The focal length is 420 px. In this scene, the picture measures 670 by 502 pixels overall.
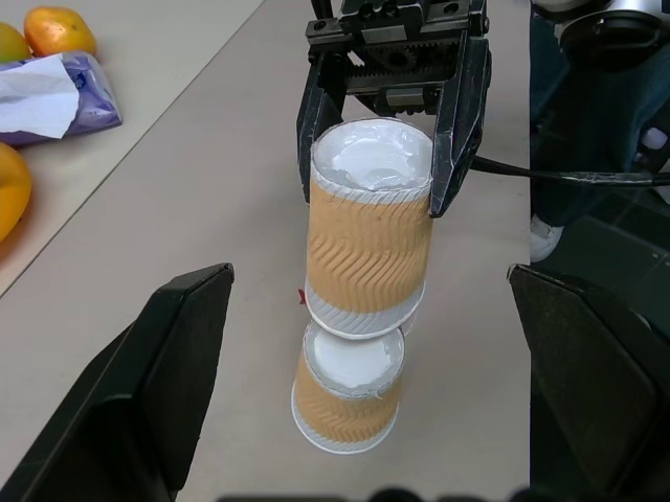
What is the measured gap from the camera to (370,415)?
0.712 feet

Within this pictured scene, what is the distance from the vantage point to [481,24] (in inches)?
6.66

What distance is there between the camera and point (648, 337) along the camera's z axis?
0.07m

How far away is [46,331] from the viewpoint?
28.9 cm

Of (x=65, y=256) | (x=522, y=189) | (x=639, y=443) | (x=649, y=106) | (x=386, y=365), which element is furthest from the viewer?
(x=649, y=106)

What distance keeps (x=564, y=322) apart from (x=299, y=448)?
20.8 cm

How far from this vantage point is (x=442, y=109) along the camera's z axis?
0.513ft

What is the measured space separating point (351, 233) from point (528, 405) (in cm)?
19.2

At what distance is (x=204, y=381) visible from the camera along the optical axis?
8.3cm

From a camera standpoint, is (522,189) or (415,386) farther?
(522,189)

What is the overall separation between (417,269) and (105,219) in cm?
29.3

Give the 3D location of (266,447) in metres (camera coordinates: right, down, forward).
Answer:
(-0.041, 0.118, 0.247)

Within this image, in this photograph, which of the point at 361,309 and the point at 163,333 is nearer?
the point at 163,333

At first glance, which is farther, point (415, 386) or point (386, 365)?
point (415, 386)

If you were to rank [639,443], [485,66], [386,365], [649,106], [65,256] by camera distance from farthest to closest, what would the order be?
[649,106] → [65,256] → [386,365] → [485,66] → [639,443]

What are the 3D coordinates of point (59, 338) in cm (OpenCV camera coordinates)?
(-19.3, 6.1, 28.6)

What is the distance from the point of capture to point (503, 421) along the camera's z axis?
0.26 m

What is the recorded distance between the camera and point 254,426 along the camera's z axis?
0.25 meters

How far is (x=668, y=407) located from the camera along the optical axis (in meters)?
0.06

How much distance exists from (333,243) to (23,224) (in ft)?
1.04

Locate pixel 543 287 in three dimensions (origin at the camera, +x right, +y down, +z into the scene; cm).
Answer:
(4.5, 0.8, 8.7)

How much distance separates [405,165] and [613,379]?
0.10 m
